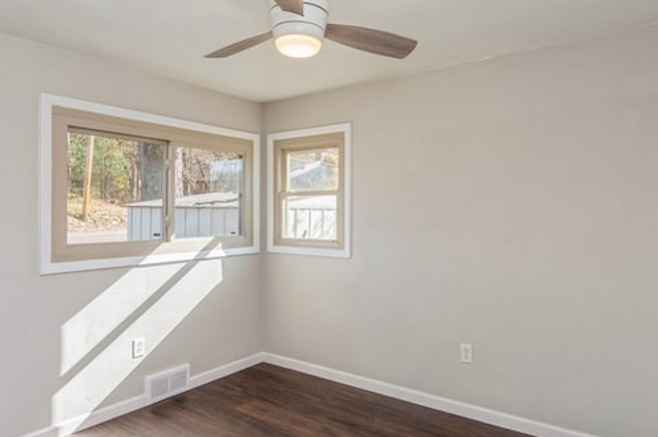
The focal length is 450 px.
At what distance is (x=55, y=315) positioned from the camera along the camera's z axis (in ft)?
9.59

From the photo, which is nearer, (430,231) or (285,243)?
(430,231)

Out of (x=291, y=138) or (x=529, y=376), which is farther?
(x=291, y=138)

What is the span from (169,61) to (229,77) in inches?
19.5

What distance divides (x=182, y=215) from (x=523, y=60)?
2824 millimetres

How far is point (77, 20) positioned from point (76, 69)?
1.90ft

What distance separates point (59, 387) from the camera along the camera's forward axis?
9.63ft

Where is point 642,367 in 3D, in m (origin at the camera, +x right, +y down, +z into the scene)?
(1.80, 0.85, 2.50)

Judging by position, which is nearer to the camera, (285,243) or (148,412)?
(148,412)

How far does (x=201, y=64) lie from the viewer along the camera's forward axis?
319 cm

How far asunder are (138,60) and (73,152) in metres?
0.77

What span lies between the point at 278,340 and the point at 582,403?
260 cm

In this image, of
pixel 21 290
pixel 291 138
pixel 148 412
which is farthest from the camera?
pixel 291 138

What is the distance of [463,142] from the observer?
3.15 m

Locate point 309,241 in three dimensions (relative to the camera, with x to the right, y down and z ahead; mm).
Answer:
(-181, 210, 4137)

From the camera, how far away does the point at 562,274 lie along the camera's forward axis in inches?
108

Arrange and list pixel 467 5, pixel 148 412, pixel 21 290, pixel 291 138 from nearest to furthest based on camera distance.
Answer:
pixel 467 5
pixel 21 290
pixel 148 412
pixel 291 138

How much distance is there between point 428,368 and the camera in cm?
333

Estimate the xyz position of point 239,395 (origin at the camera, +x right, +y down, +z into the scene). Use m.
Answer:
(-0.71, 1.42, 3.59)

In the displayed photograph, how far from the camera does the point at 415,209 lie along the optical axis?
3.40 m

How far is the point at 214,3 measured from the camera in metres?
2.26

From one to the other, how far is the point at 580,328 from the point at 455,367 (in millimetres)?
904

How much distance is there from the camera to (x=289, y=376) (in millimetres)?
3988
